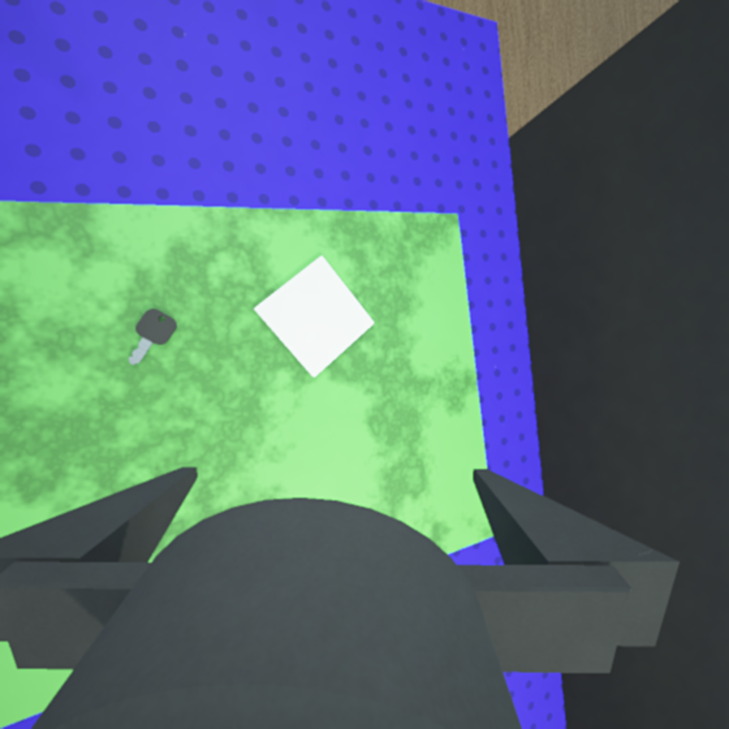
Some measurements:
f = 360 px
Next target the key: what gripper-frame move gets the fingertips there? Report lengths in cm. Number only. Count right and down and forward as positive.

-12.9, -2.5, 12.6

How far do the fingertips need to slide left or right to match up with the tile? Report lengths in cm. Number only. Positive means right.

-2.8

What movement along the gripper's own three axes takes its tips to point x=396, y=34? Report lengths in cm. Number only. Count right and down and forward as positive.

3.6, -25.9, 26.5

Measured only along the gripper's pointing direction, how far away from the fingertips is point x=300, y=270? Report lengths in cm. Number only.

17.7

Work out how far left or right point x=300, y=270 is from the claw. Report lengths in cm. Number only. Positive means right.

-4.0

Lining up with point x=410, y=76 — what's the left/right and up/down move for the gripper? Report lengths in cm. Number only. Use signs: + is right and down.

4.9, -22.7

